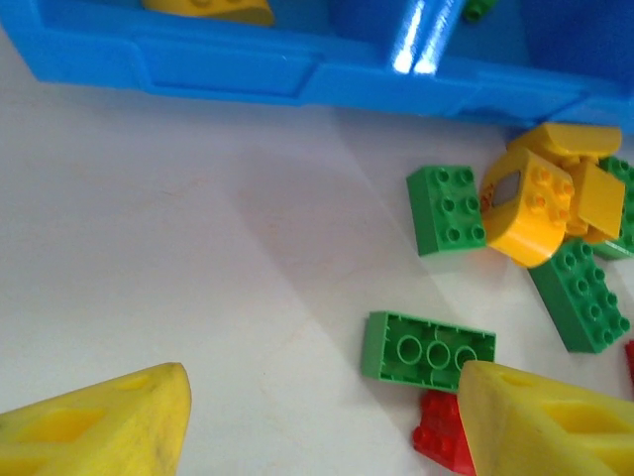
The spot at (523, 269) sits 24.1 centimetres from the camera.
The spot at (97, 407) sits 7.1 centimetres from the camera.
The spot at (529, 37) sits 27.5 centimetres from the camera.
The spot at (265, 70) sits 16.5 centimetres from the camera.
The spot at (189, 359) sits 17.3 centimetres from the camera.
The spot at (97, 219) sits 17.4 centimetres from the camera.
